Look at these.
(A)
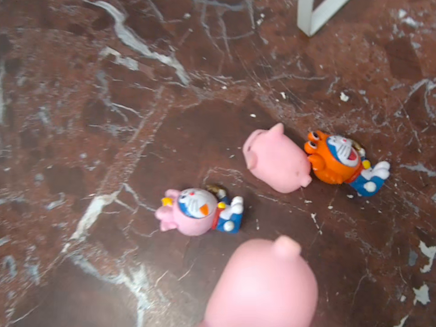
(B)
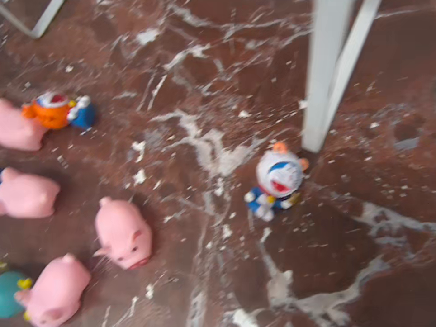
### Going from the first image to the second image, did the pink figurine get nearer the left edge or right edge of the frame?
left edge

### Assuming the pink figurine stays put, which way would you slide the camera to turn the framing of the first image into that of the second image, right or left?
right

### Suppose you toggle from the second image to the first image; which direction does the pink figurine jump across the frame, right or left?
right

